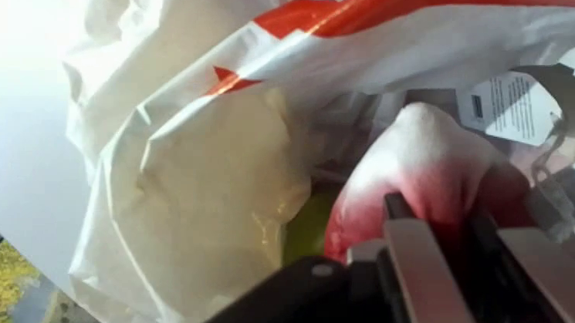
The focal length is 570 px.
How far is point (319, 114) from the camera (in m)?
0.25
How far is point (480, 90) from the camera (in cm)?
24.1
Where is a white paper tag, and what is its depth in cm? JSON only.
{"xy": [509, 106], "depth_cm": 24.4}
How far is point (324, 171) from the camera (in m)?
0.27
